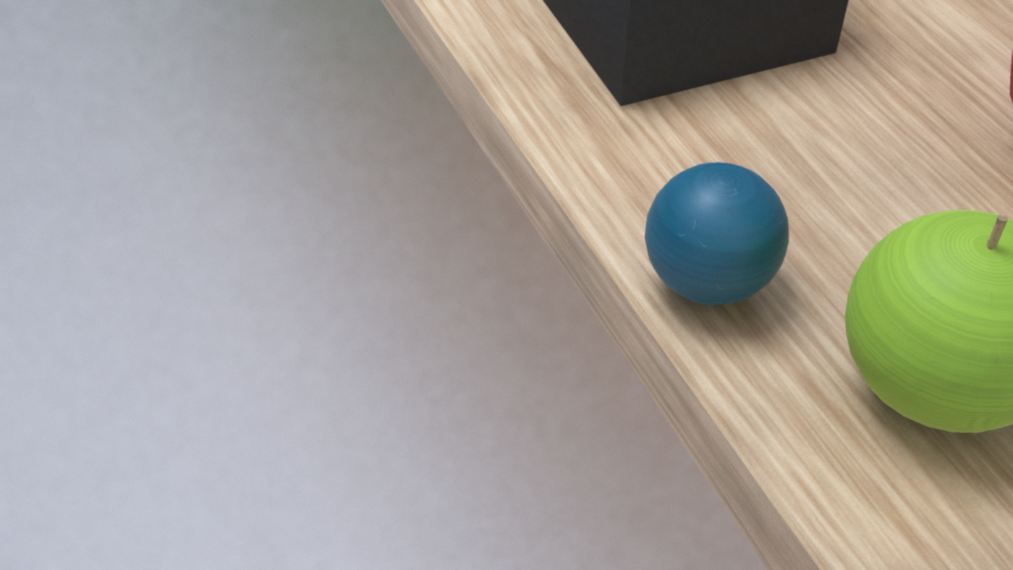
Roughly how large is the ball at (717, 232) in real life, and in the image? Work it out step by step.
Real size ≈ 4.1 cm
Endpoints: (647, 247), (787, 219)
Apparent size = √((787 - 647)² + (247 - 219)²) = 143 px
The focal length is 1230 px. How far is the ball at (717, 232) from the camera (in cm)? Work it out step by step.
Depth = focal length · real size / apparent size = 1230 · 4.1 / 143 = 35.3 cm
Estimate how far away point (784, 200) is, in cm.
41.3
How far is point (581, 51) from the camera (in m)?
0.47
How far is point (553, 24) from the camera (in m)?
0.48
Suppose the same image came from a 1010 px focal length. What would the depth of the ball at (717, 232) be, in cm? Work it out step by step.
Depth = focal length · real size / apparent size = 1010 · 4.1 / 143 = 29.0 cm
